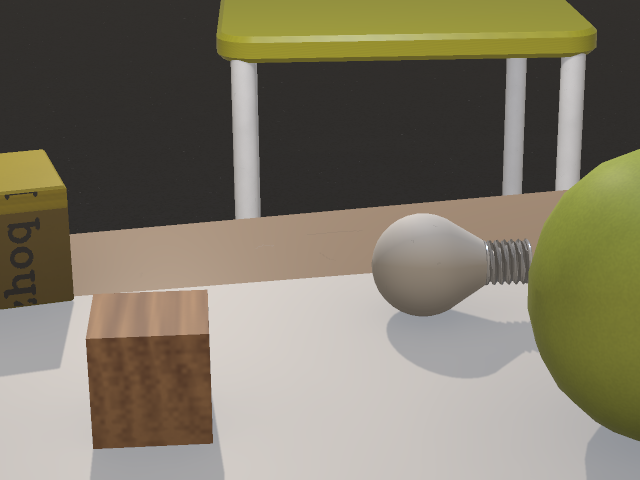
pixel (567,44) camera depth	169 cm.
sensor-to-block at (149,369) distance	36 cm.
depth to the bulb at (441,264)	43 cm.
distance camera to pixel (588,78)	345 cm.
